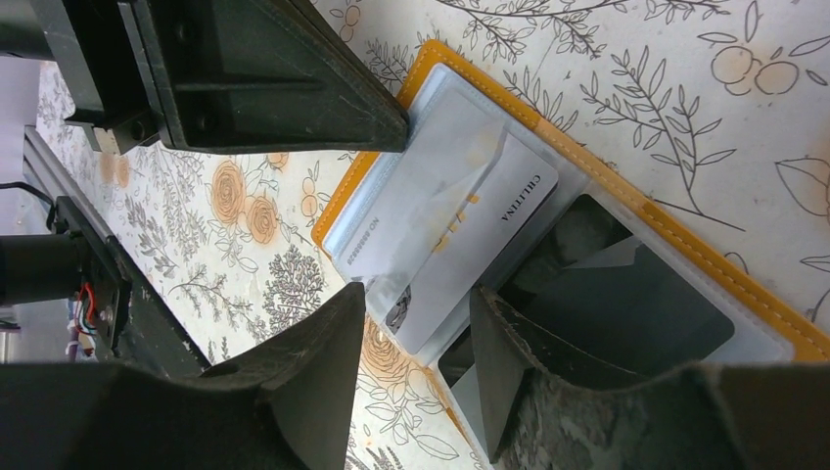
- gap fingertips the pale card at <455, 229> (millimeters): 26
